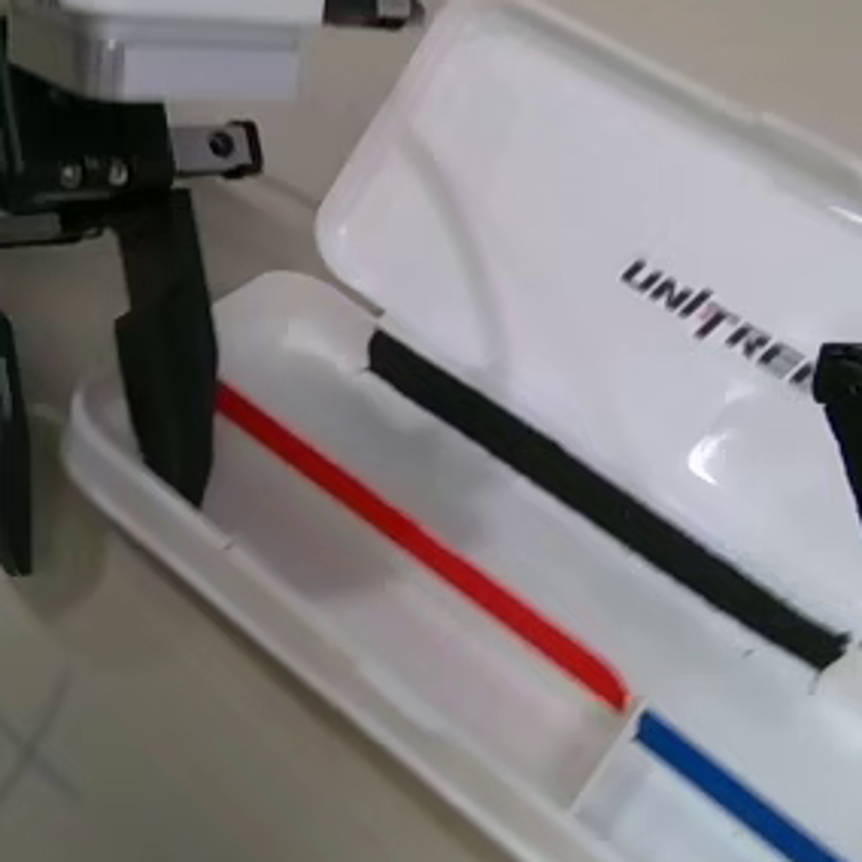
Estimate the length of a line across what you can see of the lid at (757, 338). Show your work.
Real size: about 9.6 cm
Endpoints: (661, 512), (856, 162)
Size in pixels = sqrt((856 - 661)^2 + (512 - 162)^2) = 401 px
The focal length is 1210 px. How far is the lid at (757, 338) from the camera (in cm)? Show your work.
Depth = focal length * real size / size in pixels = 1210 * 9.6 / 401 = 29.0 cm
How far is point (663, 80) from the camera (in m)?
0.301
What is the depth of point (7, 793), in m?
0.199
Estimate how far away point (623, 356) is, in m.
0.299
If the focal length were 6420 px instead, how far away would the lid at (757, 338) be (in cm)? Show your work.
Depth = focal length * real size / size in pixels = 6420 * 9.6 / 401 = 153.7 cm
